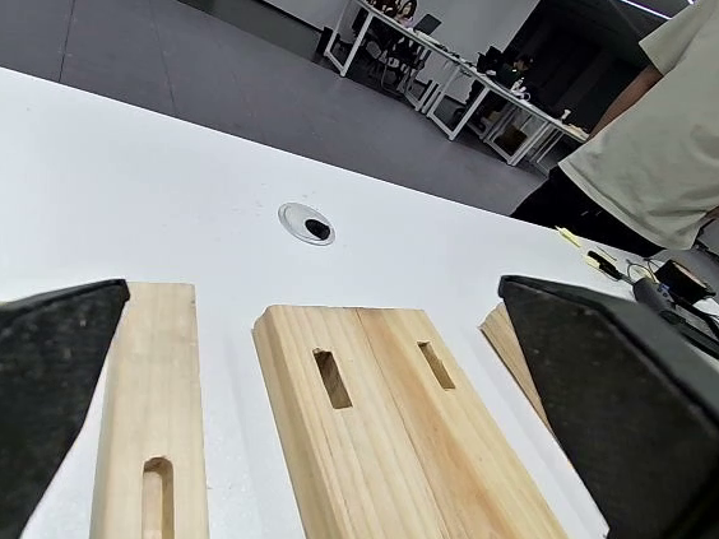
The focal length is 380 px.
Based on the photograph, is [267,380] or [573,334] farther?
[267,380]

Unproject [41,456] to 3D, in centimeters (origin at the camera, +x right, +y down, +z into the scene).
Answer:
(-5.6, 3.3, 6.4)

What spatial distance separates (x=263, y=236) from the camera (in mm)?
324

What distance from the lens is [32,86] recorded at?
12.26 inches

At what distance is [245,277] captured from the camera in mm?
275

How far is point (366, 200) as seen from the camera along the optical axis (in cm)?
48.5

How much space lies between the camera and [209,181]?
34.2 centimetres

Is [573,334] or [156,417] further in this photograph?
[156,417]

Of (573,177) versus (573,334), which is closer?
(573,334)

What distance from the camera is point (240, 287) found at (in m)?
0.26

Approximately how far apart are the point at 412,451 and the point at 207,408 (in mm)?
110

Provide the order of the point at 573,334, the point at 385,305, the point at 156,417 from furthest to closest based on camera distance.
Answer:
the point at 385,305 → the point at 156,417 → the point at 573,334

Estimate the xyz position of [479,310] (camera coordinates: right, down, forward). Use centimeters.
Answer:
(13.0, 4.4, 42.2)

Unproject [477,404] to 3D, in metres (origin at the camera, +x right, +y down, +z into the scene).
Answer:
(0.080, 0.092, 0.263)

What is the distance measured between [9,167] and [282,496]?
10.42 inches

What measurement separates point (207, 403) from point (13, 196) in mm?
178

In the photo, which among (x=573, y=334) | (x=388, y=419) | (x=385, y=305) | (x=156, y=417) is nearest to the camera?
(x=573, y=334)

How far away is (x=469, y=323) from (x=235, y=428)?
10.50 inches

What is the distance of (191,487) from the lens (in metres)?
0.14

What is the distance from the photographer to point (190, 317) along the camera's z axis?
0.20m

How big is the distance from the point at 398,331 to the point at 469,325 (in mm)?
133

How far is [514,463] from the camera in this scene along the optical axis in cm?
24.0

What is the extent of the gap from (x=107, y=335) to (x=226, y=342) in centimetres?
14.2
